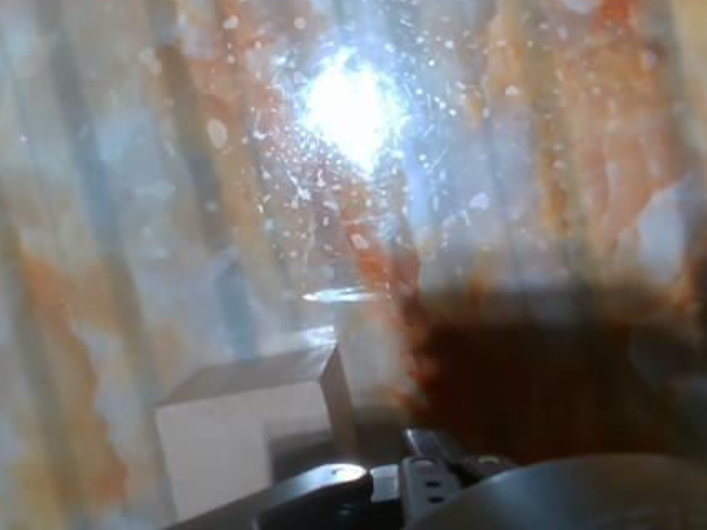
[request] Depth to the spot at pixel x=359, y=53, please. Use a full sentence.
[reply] In camera coordinates, the spot at pixel x=359, y=53 has a depth of 11.6 inches.
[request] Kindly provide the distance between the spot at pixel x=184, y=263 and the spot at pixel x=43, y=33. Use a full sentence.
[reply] As the crow flies, the spot at pixel x=184, y=263 to the spot at pixel x=43, y=33 is 4.3 inches.
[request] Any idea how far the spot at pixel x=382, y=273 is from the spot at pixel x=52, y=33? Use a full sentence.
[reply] The direct distance between the spot at pixel x=382, y=273 and the spot at pixel x=52, y=33 works out to 6.5 inches.
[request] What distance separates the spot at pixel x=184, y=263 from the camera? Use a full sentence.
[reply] The spot at pixel x=184, y=263 is at a depth of 12.0 inches.
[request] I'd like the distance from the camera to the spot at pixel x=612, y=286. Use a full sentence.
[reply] From the look of it, the spot at pixel x=612, y=286 is 11.7 inches from the camera.
